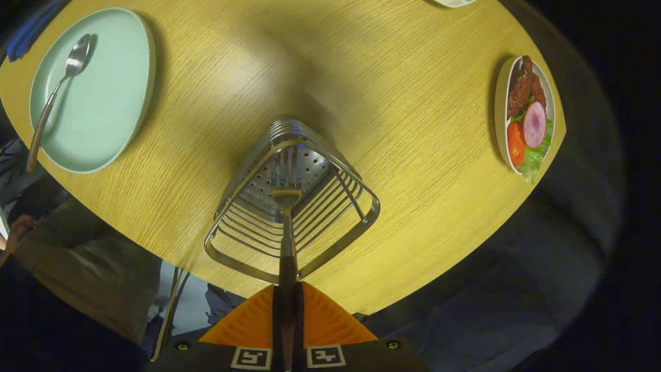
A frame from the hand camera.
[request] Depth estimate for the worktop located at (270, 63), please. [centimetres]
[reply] 15.6 centimetres
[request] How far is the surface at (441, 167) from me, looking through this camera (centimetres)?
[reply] 24.4 centimetres
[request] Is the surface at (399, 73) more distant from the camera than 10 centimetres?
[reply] Yes
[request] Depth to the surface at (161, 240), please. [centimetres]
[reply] 20.6 centimetres
